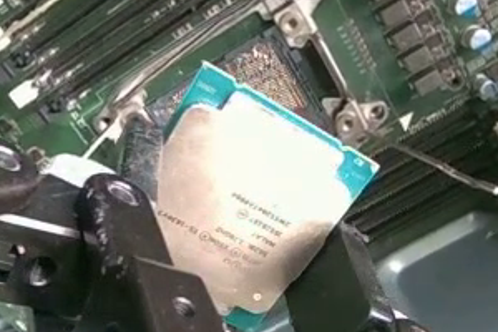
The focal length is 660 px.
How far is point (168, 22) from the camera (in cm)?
24.6
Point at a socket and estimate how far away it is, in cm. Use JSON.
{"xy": [283, 45], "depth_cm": 25.1}
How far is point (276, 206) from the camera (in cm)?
14.3
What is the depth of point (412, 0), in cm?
24.5
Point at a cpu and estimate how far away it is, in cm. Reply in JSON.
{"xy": [254, 201], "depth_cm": 14.2}
